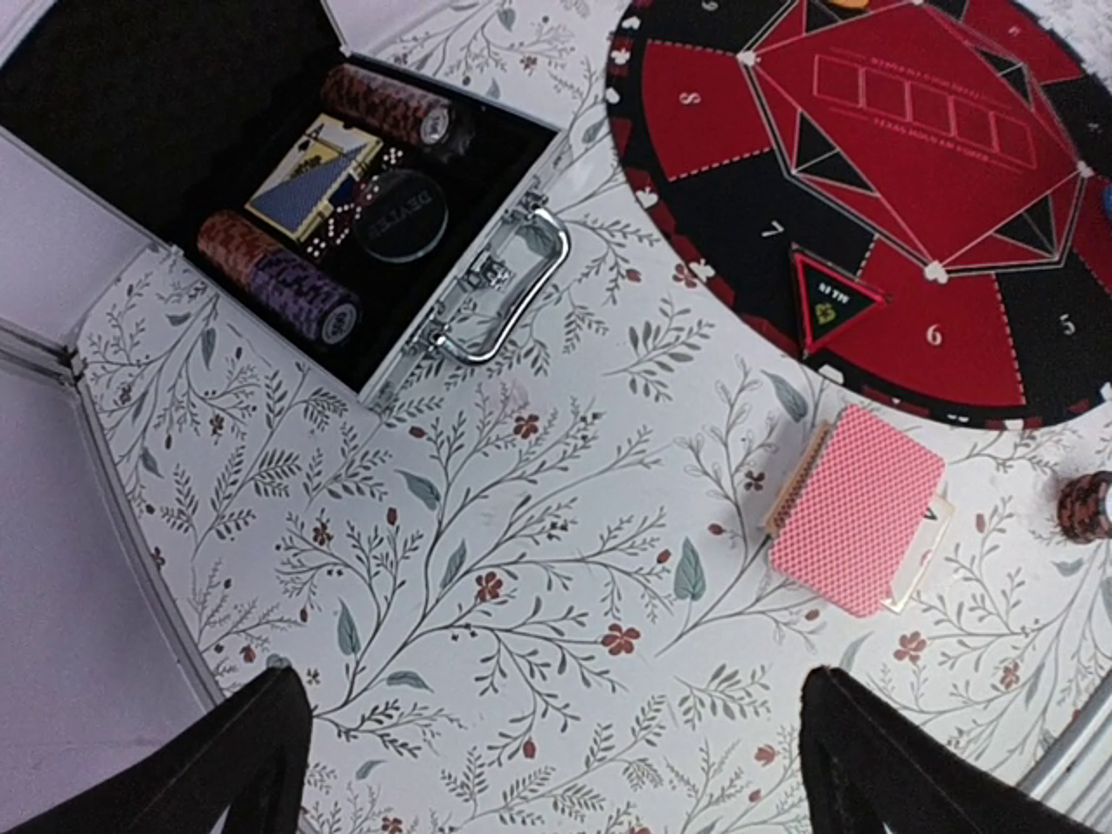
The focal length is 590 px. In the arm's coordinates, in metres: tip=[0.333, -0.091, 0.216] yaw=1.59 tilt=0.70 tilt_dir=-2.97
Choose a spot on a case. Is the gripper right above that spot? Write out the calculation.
Case: pixel (167, 105)
Where the gripper would land: (606, 604)
Offset right in the picture ≈ -0.251 m
Offset up in the picture ≈ 0.281 m
Picture right, in the arm's axes = (cos(yaw), sin(yaw)) = (cos(1.59), sin(1.59)) = (-0.019, 1.000)
Picture up, in the arm's axes = (-sin(yaw), cos(yaw)) = (-1.000, -0.019)
Move = offset right × picture right + offset up × picture up = -0.251 × (-0.019, 1.000) + 0.281 × (-1.000, -0.019) = (-0.276, -0.256) m
Goal = tip + move = (0.333, -0.091) + (-0.276, -0.256) = (0.057, -0.347) m
Length of the move = √((-0.276)² + (-0.256)²) = 0.376 m
Lined up (within 0.02 m)? 0.376 ≥ 0.02, so no
